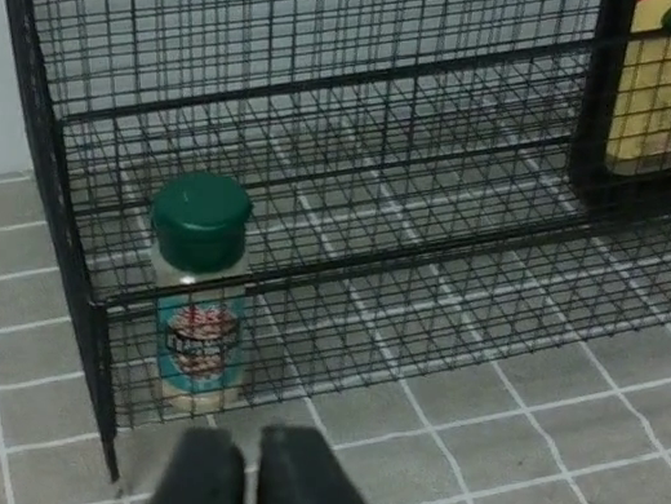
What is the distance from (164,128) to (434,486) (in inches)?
11.27

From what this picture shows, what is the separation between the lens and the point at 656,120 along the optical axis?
57.7 centimetres

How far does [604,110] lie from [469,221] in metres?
0.116

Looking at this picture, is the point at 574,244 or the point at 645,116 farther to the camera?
the point at 574,244

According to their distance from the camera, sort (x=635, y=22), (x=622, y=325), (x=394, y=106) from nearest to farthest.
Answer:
(x=635, y=22), (x=622, y=325), (x=394, y=106)

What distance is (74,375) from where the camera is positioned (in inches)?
21.97

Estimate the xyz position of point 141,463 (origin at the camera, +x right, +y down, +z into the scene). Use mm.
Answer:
(-87, 95, 520)

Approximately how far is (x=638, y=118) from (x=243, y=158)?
23.0 centimetres

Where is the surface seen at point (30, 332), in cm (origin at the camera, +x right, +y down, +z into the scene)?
(-15.3, 4.1, 57.7)

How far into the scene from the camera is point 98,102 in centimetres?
66.3

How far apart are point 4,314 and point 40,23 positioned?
0.522 feet

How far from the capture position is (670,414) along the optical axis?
0.568m

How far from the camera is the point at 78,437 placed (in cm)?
52.9

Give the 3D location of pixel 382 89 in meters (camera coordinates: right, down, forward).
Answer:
(0.030, -0.104, 0.752)

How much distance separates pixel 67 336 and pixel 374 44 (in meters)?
0.264

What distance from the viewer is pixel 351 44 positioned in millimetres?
700

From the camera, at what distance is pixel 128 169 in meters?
0.668

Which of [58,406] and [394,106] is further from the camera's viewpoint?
[394,106]

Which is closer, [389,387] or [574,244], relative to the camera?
[389,387]

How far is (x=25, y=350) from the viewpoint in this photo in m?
0.567

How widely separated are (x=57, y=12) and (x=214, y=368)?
9.32 inches

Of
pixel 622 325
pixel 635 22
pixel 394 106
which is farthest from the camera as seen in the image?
pixel 394 106

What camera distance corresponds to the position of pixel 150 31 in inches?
25.37
